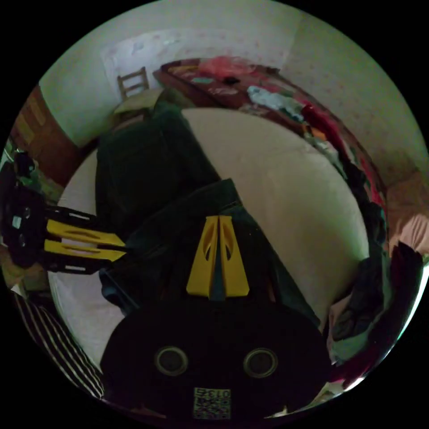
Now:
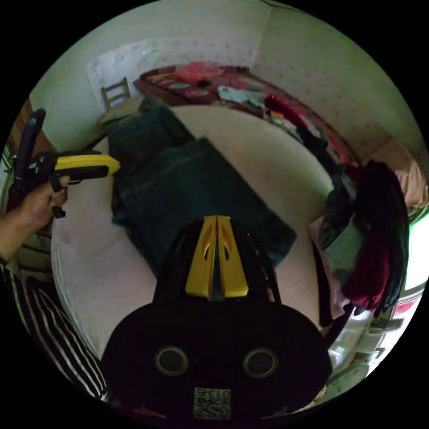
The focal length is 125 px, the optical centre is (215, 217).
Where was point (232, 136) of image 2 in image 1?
[270, 170]
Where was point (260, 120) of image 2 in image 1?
[301, 141]
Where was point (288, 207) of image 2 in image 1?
[318, 284]
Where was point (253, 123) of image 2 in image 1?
[294, 146]
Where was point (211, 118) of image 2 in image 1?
[242, 134]
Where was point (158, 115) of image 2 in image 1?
[166, 127]
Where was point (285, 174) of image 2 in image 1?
[325, 235]
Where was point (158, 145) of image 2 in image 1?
[160, 181]
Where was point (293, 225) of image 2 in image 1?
[315, 306]
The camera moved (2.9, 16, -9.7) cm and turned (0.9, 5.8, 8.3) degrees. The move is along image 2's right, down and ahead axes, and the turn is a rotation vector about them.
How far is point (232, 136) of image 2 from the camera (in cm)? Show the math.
Match in image 1: (270, 170)
Lens distortion: too large to triangulate
Depth: about 39.7 cm
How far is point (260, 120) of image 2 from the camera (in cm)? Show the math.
Match in image 1: (301, 141)
Lens distortion: too large to triangulate
Depth: about 48.8 cm
